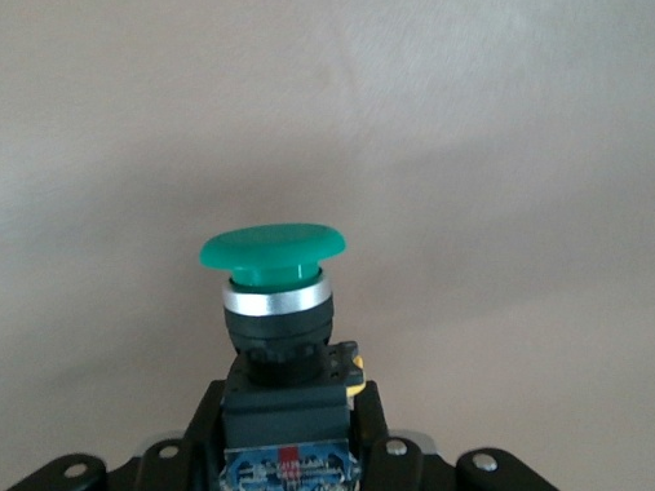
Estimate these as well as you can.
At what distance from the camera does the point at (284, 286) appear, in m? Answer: About 0.130 meters from the camera.
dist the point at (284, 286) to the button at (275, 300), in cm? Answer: My estimate is 0.5 centimeters.
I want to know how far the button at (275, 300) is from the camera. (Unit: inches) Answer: Maybe 5.0 inches.
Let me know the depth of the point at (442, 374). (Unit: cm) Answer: Around 25.4 centimeters.
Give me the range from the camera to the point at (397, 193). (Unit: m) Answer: Around 0.230 meters.
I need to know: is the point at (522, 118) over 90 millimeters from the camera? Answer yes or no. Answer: Yes
